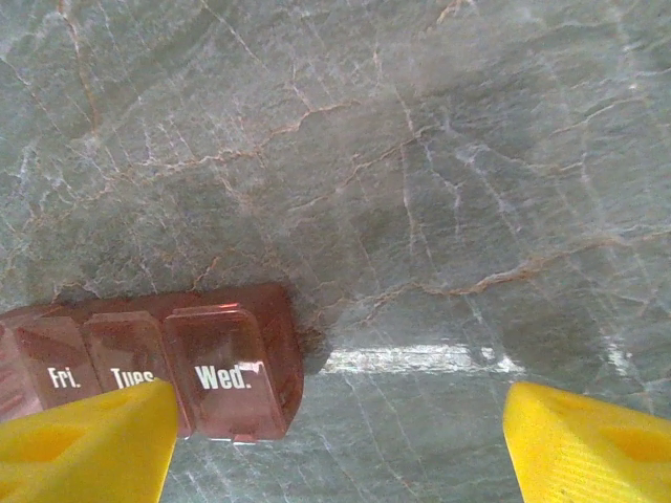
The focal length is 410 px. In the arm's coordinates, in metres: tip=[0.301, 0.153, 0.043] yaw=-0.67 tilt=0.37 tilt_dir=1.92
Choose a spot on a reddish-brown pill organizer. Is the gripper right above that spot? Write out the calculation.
Reddish-brown pill organizer: at (224, 345)
Where the gripper would land: (370, 346)
Offset right in the image ~ -0.033 m
Offset up in the image ~ 0.007 m
Image right, in the arm's axes = (cos(yaw), sin(yaw)) = (cos(-0.67), sin(-0.67)) = (0.784, -0.621)
Image up, in the arm's axes = (-sin(yaw), cos(yaw)) = (0.621, 0.784)
Move = offset right * image right + offset up * image up = -0.033 * (0.784, -0.621) + 0.007 * (0.621, 0.784) = (-0.022, 0.026) m
New position = tip + move = (0.301, 0.153) + (-0.022, 0.026) = (0.279, 0.179) m
Distance to move = sqrt((-0.022)**2 + 0.026**2) = 0.034 m
Lined up (within 0.02 m)? 0.034 >= 0.02, so no
